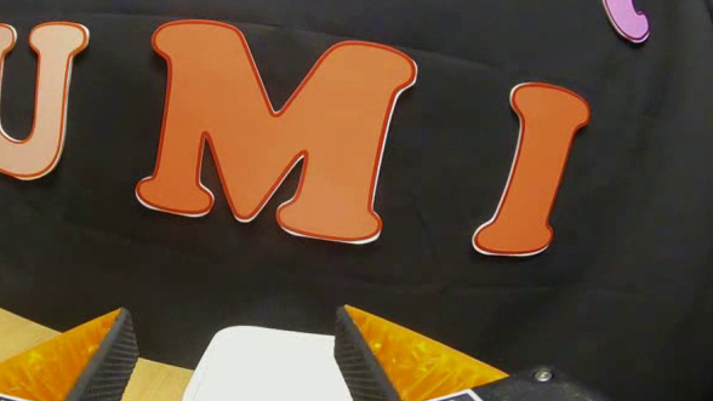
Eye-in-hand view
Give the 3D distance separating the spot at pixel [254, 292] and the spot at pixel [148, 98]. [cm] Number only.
34.7
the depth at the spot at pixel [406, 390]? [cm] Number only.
10.1
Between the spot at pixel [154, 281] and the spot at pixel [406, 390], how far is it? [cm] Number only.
51.5
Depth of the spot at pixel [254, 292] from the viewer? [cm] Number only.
53.6
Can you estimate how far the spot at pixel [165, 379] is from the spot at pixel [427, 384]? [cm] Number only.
58.5
